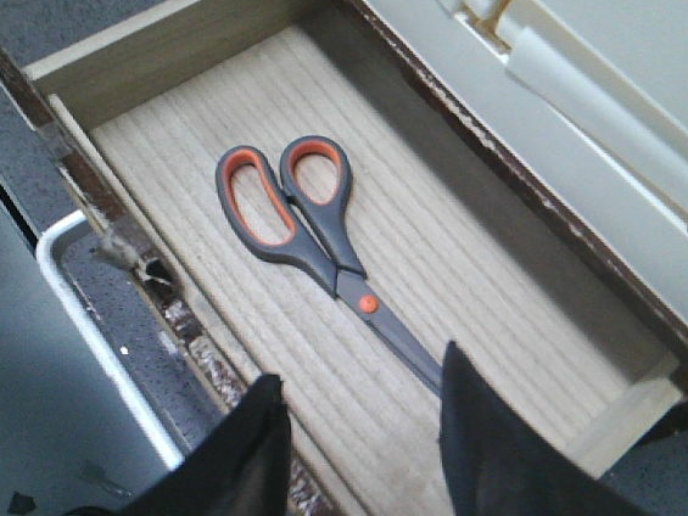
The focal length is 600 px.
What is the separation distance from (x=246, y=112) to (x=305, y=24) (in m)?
0.082

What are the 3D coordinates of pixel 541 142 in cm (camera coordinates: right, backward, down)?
(8.3, -24.9, -4.8)

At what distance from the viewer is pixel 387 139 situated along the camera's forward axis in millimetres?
368

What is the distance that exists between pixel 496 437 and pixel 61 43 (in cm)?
54.3

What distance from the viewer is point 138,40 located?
0.325m

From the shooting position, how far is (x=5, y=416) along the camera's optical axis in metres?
1.232

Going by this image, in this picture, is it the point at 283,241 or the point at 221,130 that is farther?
the point at 221,130

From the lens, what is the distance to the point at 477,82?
0.260 meters

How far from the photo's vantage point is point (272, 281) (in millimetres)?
322

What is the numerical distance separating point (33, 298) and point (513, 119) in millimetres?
1336

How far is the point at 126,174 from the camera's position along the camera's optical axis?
0.338 metres

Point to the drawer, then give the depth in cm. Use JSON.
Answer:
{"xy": [167, 44], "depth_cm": 34.1}

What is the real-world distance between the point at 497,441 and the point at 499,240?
0.268m

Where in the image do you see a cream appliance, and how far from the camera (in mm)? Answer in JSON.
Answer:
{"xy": [603, 118], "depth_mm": 222}

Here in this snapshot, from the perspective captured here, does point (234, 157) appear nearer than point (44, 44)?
Yes

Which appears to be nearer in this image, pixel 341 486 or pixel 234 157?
pixel 341 486

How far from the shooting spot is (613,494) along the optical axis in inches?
2.82

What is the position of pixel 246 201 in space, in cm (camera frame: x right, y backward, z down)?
(-5.5, -33.9, -3.2)

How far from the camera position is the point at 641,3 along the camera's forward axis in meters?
0.190
